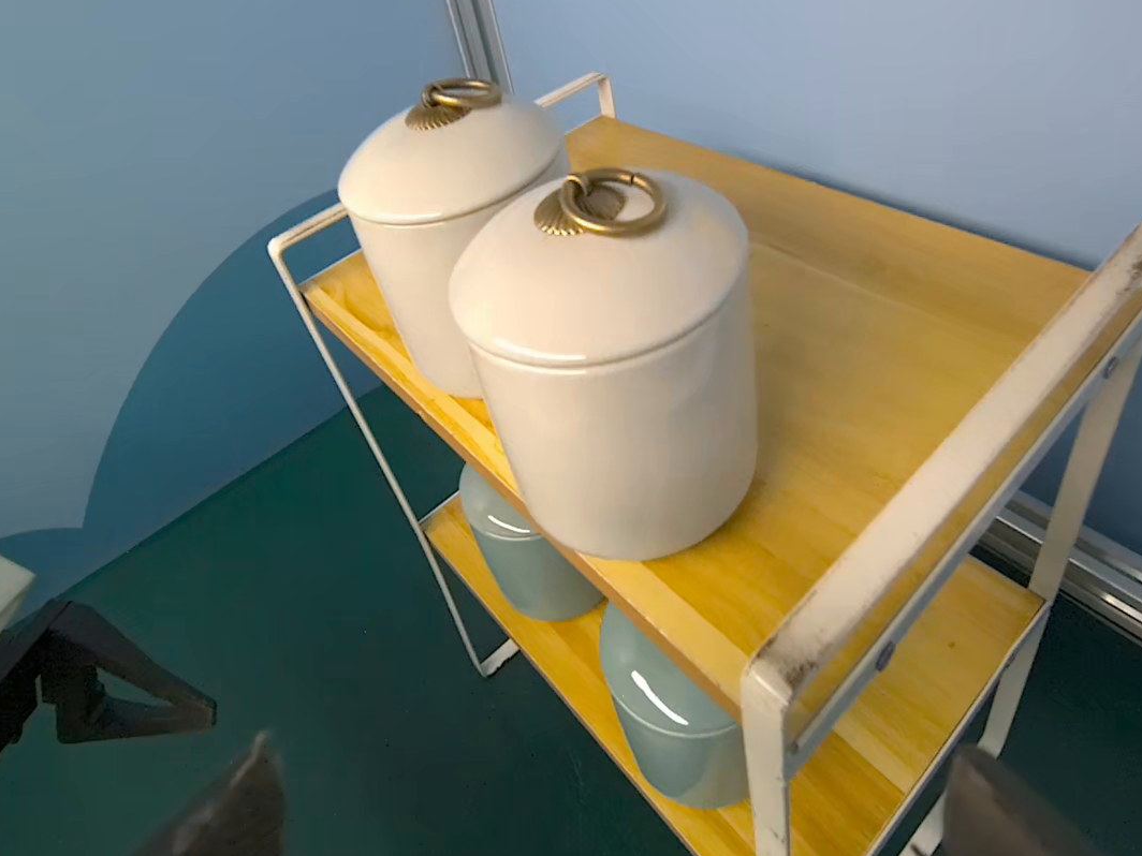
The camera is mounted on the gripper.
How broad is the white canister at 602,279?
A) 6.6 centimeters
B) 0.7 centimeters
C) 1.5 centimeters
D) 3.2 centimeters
A
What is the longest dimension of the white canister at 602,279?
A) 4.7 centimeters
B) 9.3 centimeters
B
